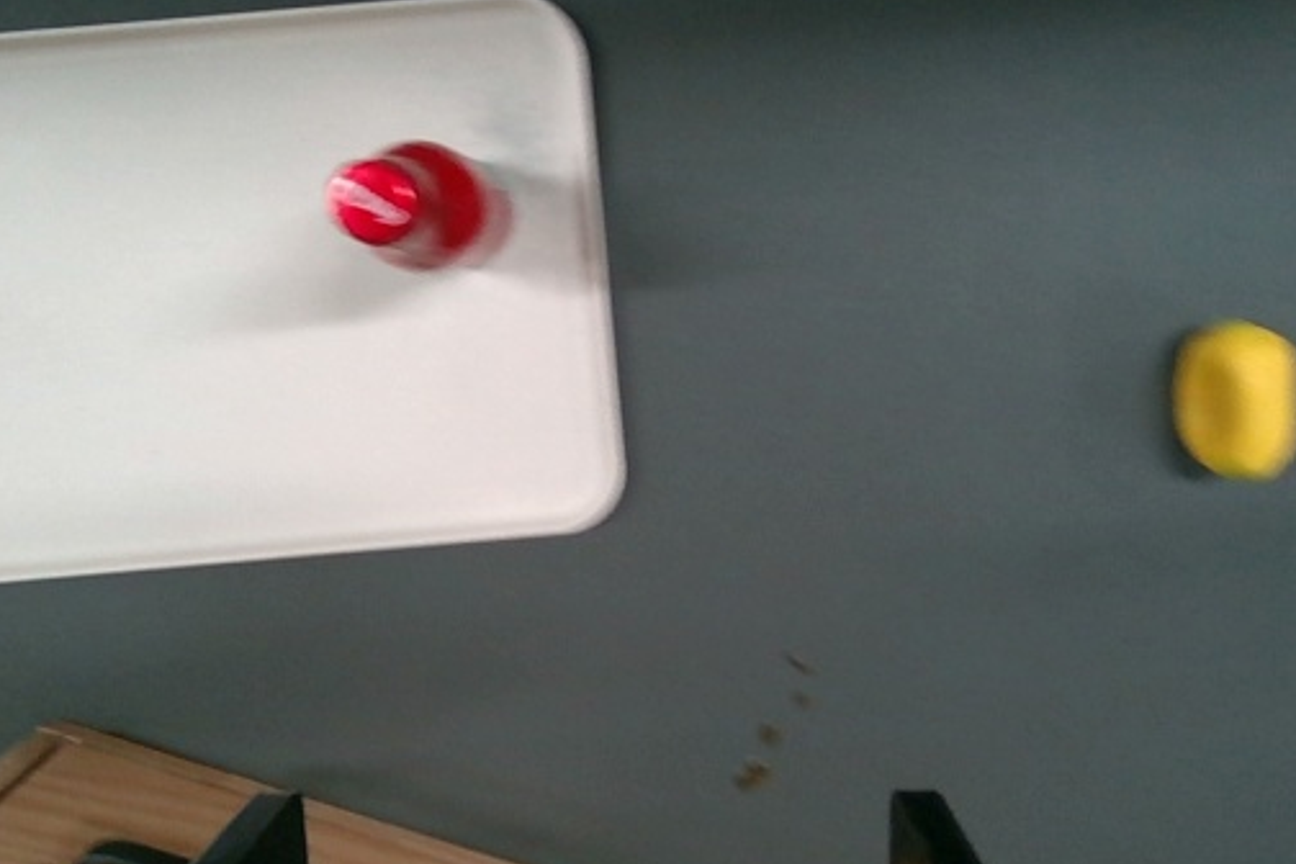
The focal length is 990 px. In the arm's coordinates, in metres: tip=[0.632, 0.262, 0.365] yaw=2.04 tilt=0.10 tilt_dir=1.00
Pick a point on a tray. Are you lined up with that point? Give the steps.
Tray: at (127, 353)
Where the gripper would land: (598, 425)
Offset right in the image ~ -0.238 m
Offset up in the image ~ 0.043 m
Image right, in the arm's axes = (cos(yaw), sin(yaw)) = (cos(2.04), sin(2.04)) = (-0.452, 0.892)
Image up, in the arm's axes = (-sin(yaw), cos(yaw)) = (-0.892, -0.452)
Move = offset right * image right + offset up * image up = -0.238 * (-0.452, 0.892) + 0.043 * (-0.892, -0.452) = (0.069, -0.232) m
Target = tip + move = (0.632, 0.262) + (0.069, -0.232) = (0.701, 0.030) m
Distance to move = sqrt(0.069**2 + (-0.232)**2) = 0.242 m
Lined up (within 0.02 m)? 0.242 >= 0.02, so no
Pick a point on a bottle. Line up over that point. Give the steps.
Bottle: at (417, 201)
Where the gripper would land: (598, 425)
Offset right in the image ~ -0.062 m
Offset up in the image ~ 0.106 m
Image right, in the arm's axes = (cos(yaw), sin(yaw)) = (cos(2.04), sin(2.04)) = (-0.452, 0.892)
Image up, in the arm's axes = (-sin(yaw), cos(yaw)) = (-0.892, -0.452)
Move = offset right * image right + offset up * image up = -0.062 * (-0.452, 0.892) + 0.106 * (-0.892, -0.452) = (-0.067, -0.103) m
Target = tip + move = (0.632, 0.262) + (-0.067, -0.103) = (0.565, 0.159) m
Distance to move = sqrt((-0.067)**2 + (-0.103)**2) = 0.123 m
Lined up before the move (within 0.02 m)? 0.123 >= 0.02, so no
